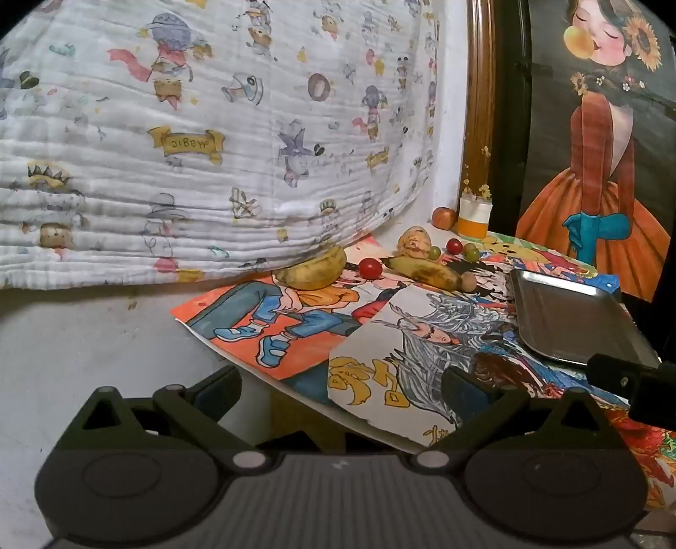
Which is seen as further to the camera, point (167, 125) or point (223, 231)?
point (223, 231)

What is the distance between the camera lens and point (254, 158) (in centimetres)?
28.3

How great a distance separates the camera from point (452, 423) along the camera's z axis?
0.580ft

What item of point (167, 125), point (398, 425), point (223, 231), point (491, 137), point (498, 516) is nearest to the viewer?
point (498, 516)

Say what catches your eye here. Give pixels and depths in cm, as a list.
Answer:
- bare metal tray (570, 320): 34.7 cm
- small apple (444, 217): 78.1 cm
- small brown fruit (468, 280): 40.2 cm
- white-and-orange jar (474, 217): 71.0 cm
- striped tan melon (414, 243): 48.1 cm
- red cherry tomato (371, 268): 41.5 cm

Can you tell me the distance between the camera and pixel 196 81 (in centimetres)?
20.2

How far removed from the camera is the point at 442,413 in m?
0.19

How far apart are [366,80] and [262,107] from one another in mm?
202

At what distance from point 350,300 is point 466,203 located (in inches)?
20.52

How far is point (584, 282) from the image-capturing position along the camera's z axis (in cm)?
46.5

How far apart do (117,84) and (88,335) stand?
0.21 metres

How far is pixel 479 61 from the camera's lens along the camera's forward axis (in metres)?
0.63

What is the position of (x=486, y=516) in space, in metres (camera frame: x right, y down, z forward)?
(0.025, 0.039, 0.039)

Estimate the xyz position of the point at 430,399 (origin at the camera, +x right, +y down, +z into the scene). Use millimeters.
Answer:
(62, 74, 200)

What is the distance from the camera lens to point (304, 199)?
1.170 ft

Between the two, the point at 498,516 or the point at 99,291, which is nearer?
the point at 498,516

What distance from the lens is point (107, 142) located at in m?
0.17

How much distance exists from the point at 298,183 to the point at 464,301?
248 mm
